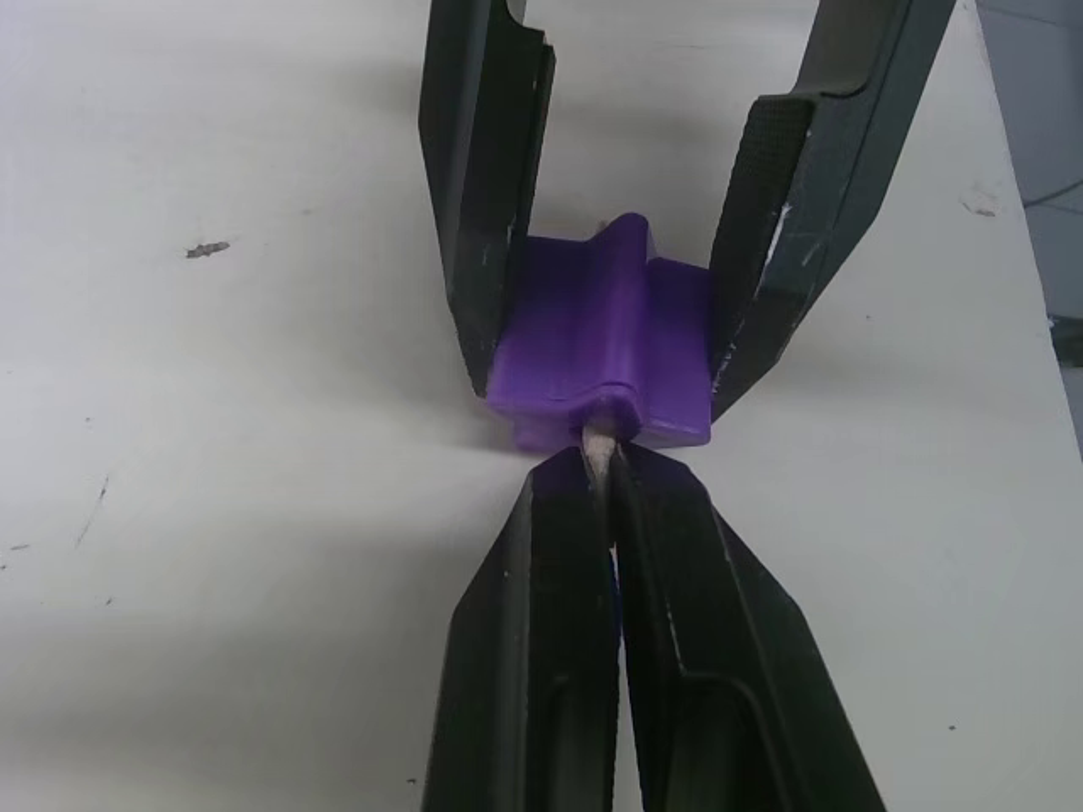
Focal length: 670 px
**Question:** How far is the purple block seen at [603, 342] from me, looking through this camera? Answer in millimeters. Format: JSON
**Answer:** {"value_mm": 87}

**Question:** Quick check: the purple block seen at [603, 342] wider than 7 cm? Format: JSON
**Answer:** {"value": false}

